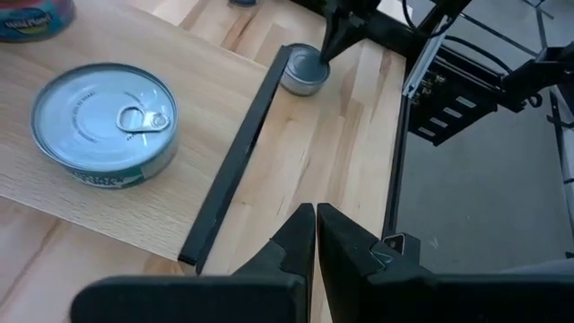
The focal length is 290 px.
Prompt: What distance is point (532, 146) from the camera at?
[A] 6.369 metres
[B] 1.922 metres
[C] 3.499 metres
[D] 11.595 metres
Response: B

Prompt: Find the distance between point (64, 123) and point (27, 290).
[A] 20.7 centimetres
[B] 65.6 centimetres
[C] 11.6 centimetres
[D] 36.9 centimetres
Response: A

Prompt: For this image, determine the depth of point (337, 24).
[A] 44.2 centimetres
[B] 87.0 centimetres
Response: A

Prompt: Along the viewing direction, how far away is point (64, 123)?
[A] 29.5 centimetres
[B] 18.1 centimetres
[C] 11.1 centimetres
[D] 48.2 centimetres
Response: B

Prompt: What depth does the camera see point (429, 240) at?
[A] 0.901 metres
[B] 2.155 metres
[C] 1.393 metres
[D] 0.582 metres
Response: C

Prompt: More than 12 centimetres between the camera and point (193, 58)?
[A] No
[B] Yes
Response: B

